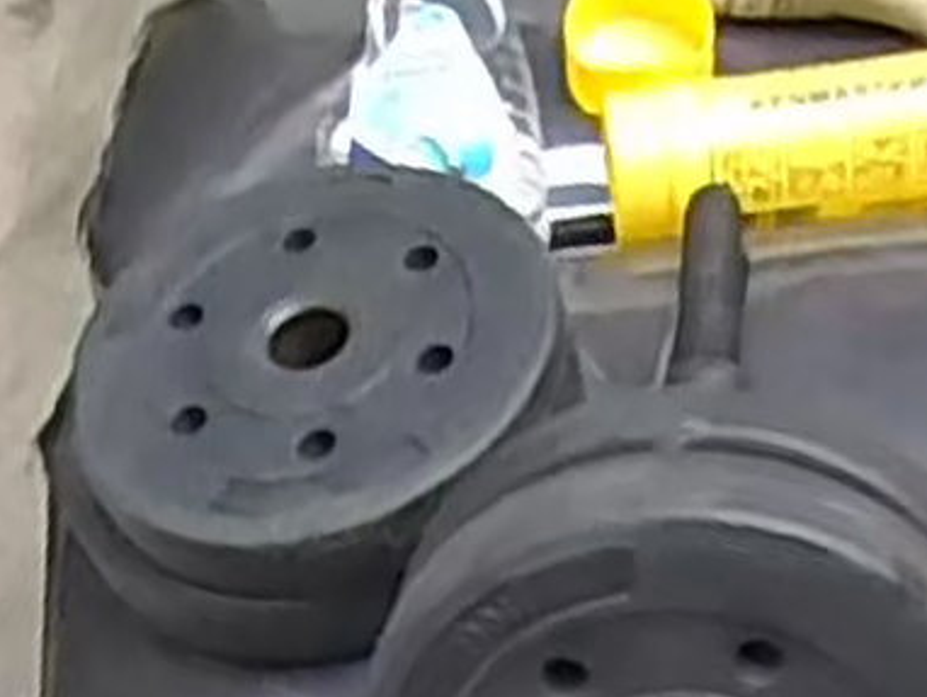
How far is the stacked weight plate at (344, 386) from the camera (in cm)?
70.3
